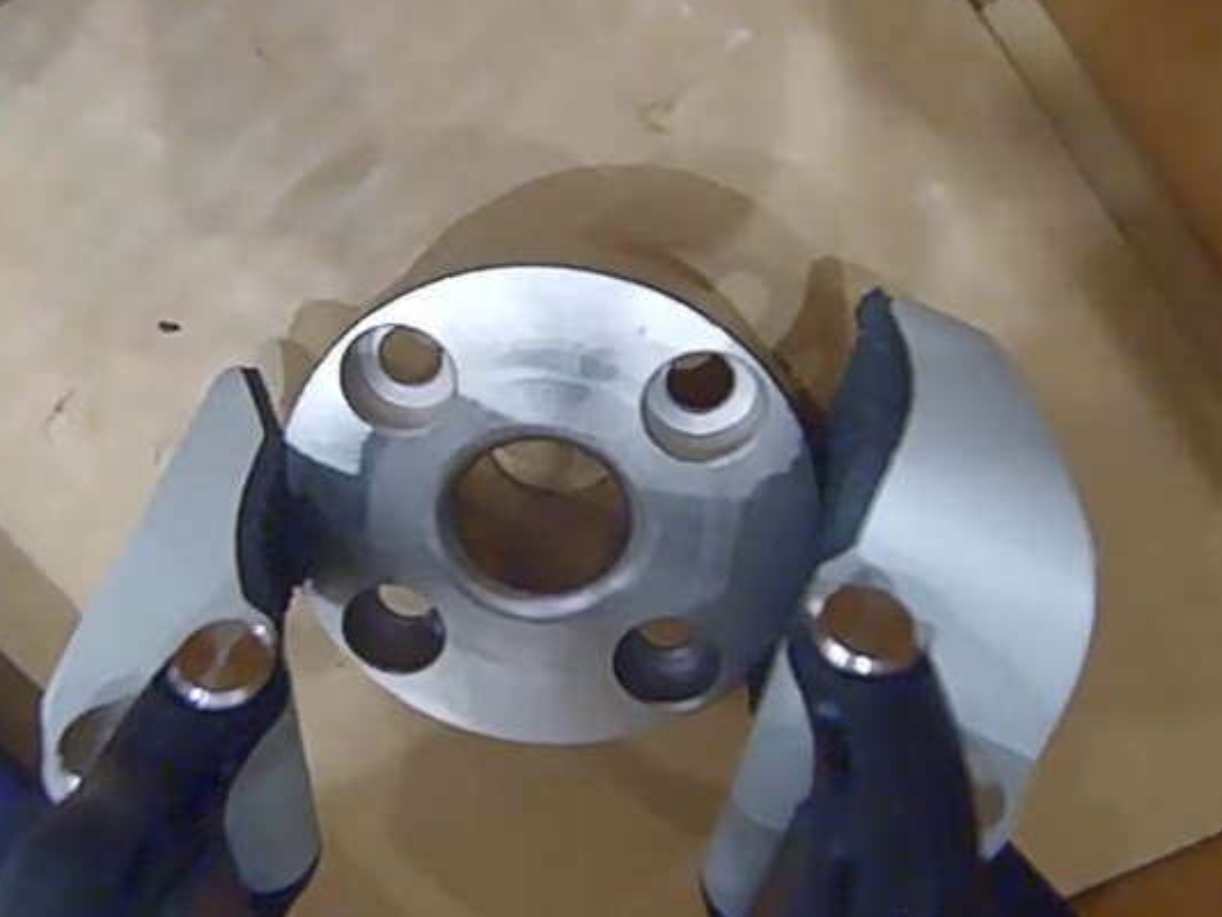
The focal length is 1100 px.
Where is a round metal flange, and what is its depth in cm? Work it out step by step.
Pixel: (558, 500)
Edges: (316, 547), (809, 454)
Size in the image = sqrt((809 - 316)^2 + (547 - 454)^2) = 502 px
True size: about 4.8 cm
Distance from the camera = focal length * true size / size in the image = 1100 * 4.8 / 502 = 10.5 cm
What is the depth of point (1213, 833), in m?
0.143
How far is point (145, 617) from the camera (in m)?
0.090
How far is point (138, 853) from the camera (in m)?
0.073
